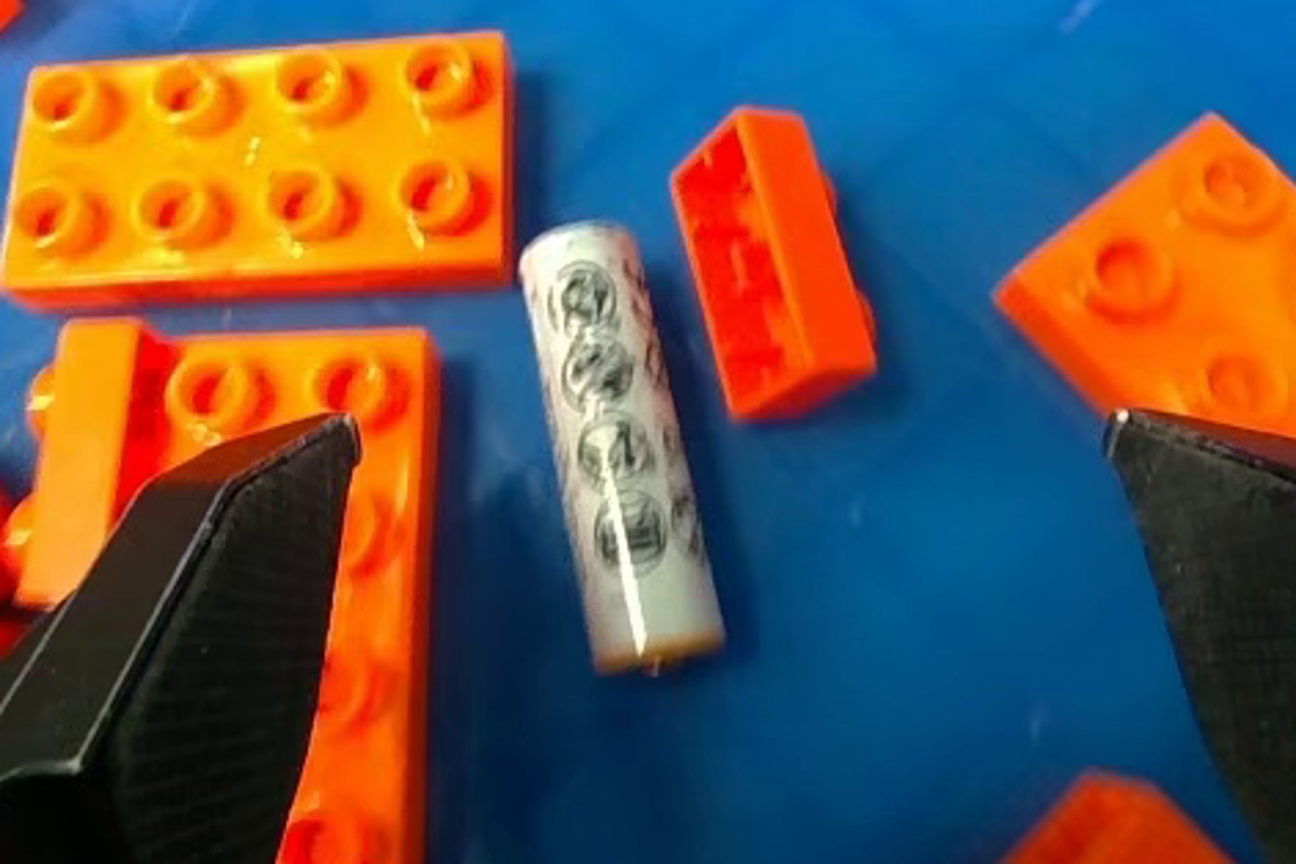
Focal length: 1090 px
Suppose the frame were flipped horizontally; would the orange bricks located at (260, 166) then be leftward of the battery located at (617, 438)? no
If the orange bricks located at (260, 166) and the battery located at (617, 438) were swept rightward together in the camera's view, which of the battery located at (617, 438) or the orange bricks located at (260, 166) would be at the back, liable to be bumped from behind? the orange bricks
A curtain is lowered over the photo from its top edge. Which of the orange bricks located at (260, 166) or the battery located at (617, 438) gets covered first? the orange bricks
